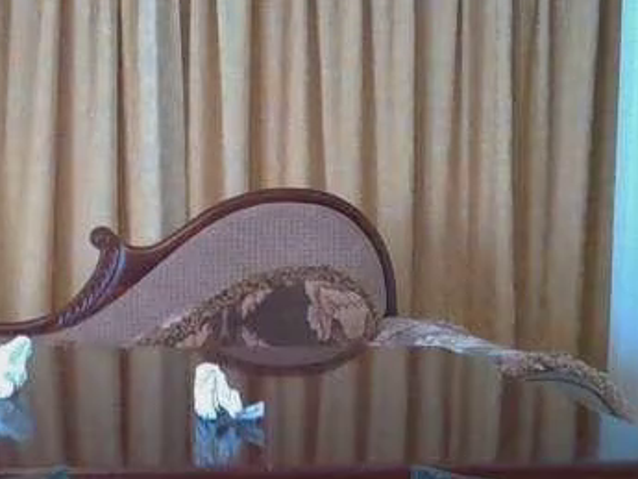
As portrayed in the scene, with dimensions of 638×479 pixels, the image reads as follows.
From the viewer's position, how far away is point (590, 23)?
9.220 ft

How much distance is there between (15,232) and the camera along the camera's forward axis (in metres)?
2.407

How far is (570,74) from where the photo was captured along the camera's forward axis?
281.6 centimetres

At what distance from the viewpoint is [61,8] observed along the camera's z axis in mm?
2443

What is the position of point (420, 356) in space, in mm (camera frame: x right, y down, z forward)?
(105, 124, 778)

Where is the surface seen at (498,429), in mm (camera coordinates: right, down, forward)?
(118, 127, 493)

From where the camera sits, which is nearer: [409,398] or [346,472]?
[346,472]

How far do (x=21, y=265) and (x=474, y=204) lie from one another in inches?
64.11

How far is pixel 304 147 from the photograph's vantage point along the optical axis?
261.9 centimetres

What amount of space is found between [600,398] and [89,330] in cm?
125.8

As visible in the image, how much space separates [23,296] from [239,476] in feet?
7.322

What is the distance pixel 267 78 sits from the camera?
2605 millimetres

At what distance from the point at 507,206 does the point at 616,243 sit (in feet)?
1.420

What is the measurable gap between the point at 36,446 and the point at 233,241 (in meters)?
1.562

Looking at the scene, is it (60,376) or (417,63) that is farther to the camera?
(417,63)

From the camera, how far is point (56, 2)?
7.955 feet

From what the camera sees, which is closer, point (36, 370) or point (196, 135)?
point (36, 370)

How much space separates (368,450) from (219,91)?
2.247 metres

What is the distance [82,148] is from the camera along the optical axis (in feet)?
8.025

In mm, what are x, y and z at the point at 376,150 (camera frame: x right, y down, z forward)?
(193, -309, 2666)

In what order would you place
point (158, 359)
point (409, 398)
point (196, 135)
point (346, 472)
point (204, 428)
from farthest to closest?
point (196, 135)
point (158, 359)
point (409, 398)
point (204, 428)
point (346, 472)

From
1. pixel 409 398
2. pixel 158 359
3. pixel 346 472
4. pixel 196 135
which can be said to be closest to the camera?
pixel 346 472

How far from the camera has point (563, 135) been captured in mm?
2817
